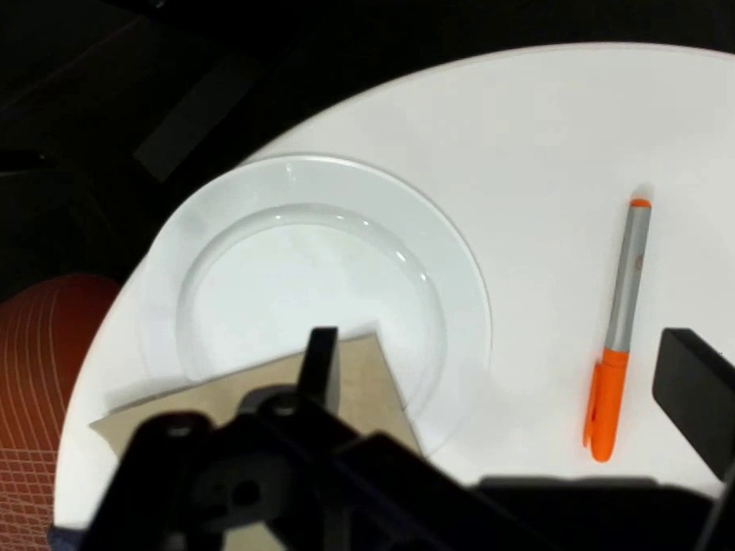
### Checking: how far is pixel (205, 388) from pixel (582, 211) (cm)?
20.9

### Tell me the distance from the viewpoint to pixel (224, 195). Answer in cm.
28.9

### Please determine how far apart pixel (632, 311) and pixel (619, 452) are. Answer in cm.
8.0

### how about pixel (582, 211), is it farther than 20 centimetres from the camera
yes

